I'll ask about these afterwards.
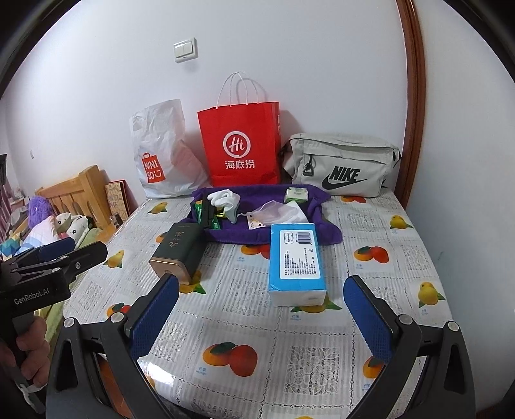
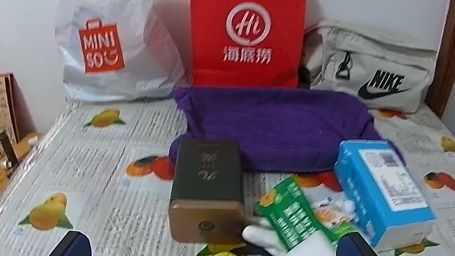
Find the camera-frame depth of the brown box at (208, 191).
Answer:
about 30.9 cm
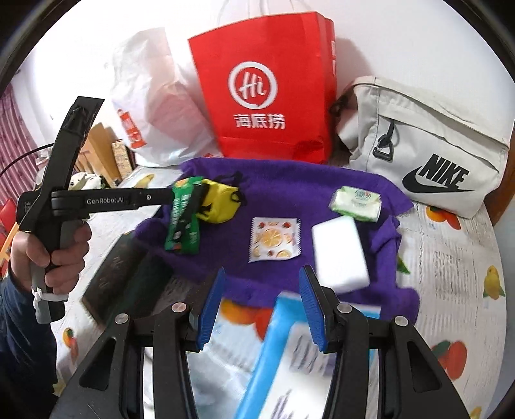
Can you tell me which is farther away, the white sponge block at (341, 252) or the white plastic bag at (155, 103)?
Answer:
the white plastic bag
